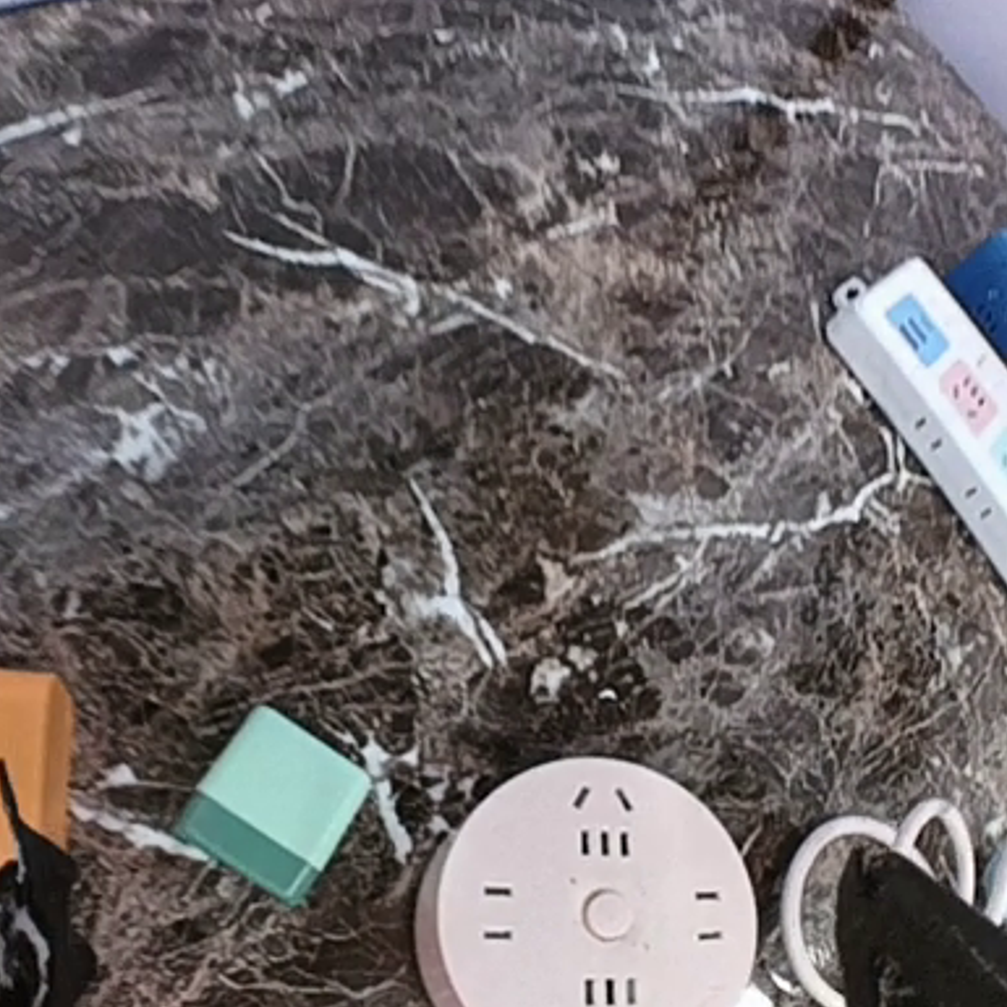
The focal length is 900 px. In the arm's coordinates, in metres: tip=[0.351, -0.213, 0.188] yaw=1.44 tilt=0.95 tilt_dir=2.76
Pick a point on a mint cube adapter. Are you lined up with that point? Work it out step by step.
Mint cube adapter: at (273, 806)
Going straight down, the gripper lands at: (296, 906)
Error right in the picture ≈ -0.008 m
Error up in the picture ≈ 0.027 m
Picture right, in the arm's axes = (cos(yaw), sin(yaw)) = (cos(1.44), sin(1.44)) = (0.130, 0.991)
Picture up, in the arm's axes = (-sin(yaw), cos(yaw)) = (-0.991, 0.130)
Move = error right × picture right + error up × picture up = -0.008 × (0.130, 0.991) + 0.027 × (-0.991, 0.130) = (-0.028, -0.004) m
New position = tip + move = (0.351, -0.213) + (-0.028, -0.004) = (0.323, -0.217) m
Length of the move = √((-0.028)² + (-0.004)²) = 0.028 m
Lined up (within 0.02 m)? 0.028 ≥ 0.02, so no
